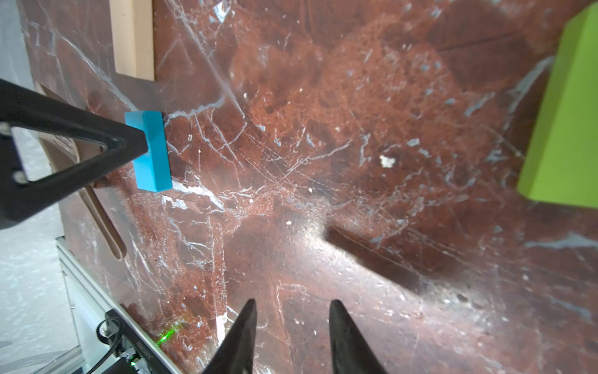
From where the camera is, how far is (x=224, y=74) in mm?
132

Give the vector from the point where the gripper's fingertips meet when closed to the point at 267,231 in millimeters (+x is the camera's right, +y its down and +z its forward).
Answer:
(-17, -24, 46)

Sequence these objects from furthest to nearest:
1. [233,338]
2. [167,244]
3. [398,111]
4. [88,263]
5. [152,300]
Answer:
[88,263]
[152,300]
[167,244]
[398,111]
[233,338]

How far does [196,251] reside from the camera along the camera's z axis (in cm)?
18.6

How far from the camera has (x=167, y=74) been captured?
6.20 inches

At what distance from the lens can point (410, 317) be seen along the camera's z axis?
0.106 meters

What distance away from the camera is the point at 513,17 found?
6.9 cm

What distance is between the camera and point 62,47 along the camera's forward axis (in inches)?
9.18

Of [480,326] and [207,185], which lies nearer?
[480,326]

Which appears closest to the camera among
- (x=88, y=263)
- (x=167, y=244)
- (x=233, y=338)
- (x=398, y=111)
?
(x=233, y=338)

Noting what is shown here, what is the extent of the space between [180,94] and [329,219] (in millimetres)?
137

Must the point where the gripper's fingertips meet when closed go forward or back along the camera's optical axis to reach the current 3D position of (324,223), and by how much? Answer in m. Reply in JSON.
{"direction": "forward", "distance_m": 0.024}

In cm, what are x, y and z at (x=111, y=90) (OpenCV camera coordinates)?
(-17.3, -8.7, 20.1)

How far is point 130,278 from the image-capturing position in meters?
0.272

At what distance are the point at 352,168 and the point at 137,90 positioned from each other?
192mm

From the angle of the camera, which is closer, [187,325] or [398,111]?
[398,111]

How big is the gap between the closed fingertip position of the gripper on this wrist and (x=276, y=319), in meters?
0.072

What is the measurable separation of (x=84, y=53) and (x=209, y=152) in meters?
0.193

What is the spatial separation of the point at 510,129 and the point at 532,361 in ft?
0.289

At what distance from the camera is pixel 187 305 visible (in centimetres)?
21.4

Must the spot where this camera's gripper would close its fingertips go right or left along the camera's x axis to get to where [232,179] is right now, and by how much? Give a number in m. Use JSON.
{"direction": "left", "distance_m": 0.043}

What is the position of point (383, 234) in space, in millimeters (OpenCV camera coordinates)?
(45, 22, 104)

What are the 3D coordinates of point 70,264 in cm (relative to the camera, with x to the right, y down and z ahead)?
(-42.6, 13.7, 40.2)

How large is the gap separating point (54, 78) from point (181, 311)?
0.312 m

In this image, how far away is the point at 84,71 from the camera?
22.0 centimetres

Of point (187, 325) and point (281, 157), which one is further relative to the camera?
point (187, 325)

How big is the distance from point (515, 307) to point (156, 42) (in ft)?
0.823
